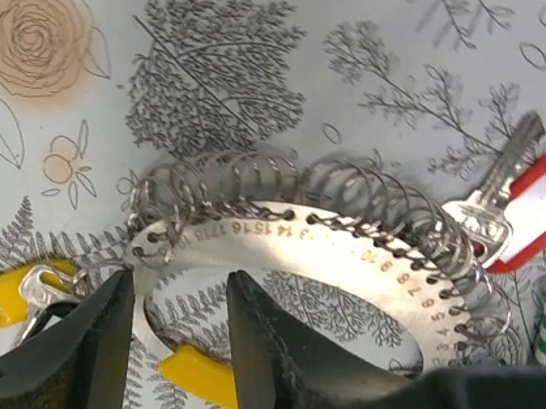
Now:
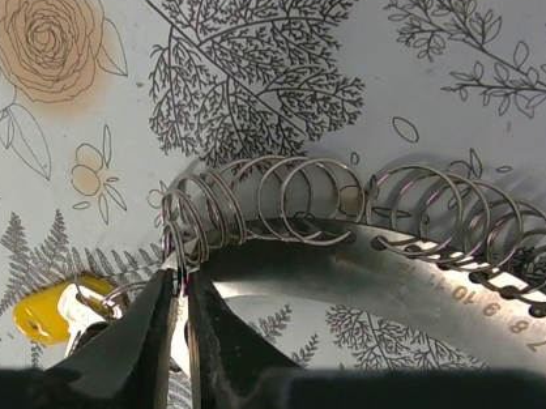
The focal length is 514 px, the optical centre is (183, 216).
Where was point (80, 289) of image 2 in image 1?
[46, 269]
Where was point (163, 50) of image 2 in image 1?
[145, 59]
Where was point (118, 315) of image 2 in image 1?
[81, 293]
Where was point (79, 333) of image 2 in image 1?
[38, 313]
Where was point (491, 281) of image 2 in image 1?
[388, 245]
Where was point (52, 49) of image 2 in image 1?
[39, 49]
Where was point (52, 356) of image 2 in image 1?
[3, 339]
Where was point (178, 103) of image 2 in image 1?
[153, 104]
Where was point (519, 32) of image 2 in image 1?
[409, 68]
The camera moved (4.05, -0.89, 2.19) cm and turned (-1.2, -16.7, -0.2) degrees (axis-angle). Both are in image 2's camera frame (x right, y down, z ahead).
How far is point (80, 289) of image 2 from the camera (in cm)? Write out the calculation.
Match in image 1: (46, 269)
Lens distortion: small
Without the rotation = (46, 269) rotated by (1.2, 16.7, 0.2) degrees = (199, 256)
Parallax in x = 199 - 80 = 119 px
Pixels from centre = 199 - 183 = 16 px
Depth = (focal length · move right - pixels from centre · move ahead) / parallax = (514 · 4.05 - 16 · 2.19) / 119 = (2081.7 - 35.04) / 119 = 2046.66 / 119 = 17.2 cm
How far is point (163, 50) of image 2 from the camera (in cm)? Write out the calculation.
Match in image 1: (145, 59)
Lens distortion: small
Without the rotation = (145, 59) rotated by (1.2, 16.7, 0.2) degrees = (298, 44)
Parallax in x = 298 - 163 = 135 px
Pixels from centre = 298 - 183 = 115 px
Depth = (focal length · move right - pixels from centre · move ahead) / parallax = (514 · 4.05 - 115 · 2.19) / 135 = (2081.7 - 251.85) / 135 = 1829.85 / 135 = 13.6 cm
